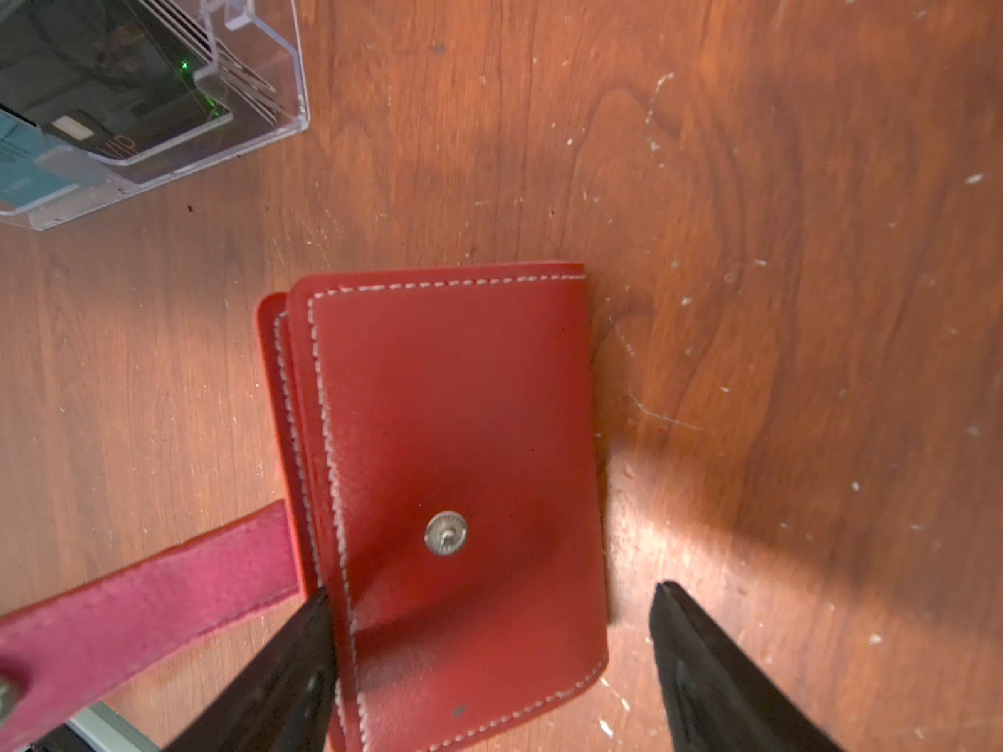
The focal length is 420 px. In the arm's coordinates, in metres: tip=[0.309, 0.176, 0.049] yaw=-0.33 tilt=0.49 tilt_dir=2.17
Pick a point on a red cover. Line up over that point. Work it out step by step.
Red cover: at (428, 369)
Where the gripper would land: (496, 602)
Gap right in the image ≈ -0.013 m
Gap up in the image ≈ 0.050 m
Image right, in the arm's axes = (cos(yaw), sin(yaw)) = (cos(-0.33), sin(-0.33)) = (0.946, -0.324)
Image up, in the arm's axes = (-sin(yaw), cos(yaw)) = (0.324, 0.946)
Move = gap right × image right + gap up × image up = -0.013 × (0.946, -0.324) + 0.050 × (0.324, 0.946) = (0.004, 0.052) m
Goal = tip + move = (0.309, 0.176) + (0.004, 0.052) = (0.313, 0.228) m
Length of the move = √(0.004² + 0.052²) = 0.052 m
Lined up already (within 0.02 m)? 0.052 ≥ 0.02, so no
